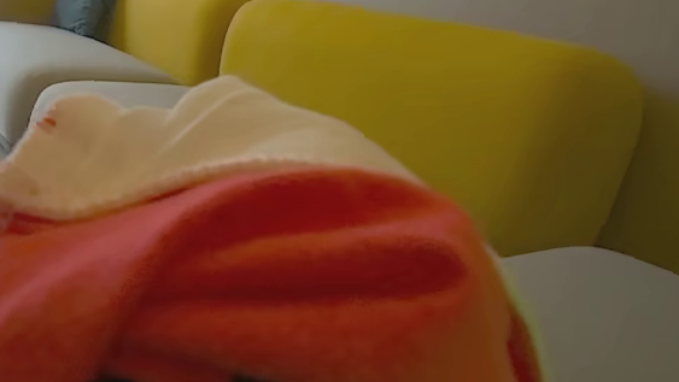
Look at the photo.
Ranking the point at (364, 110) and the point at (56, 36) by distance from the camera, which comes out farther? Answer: point at (56, 36)
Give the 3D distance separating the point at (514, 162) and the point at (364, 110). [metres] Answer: 0.36
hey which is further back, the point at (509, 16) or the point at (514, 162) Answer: point at (509, 16)
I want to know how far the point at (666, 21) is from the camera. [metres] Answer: 1.15
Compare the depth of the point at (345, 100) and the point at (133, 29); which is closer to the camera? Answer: point at (345, 100)
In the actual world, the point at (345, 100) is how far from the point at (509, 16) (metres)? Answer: 0.38
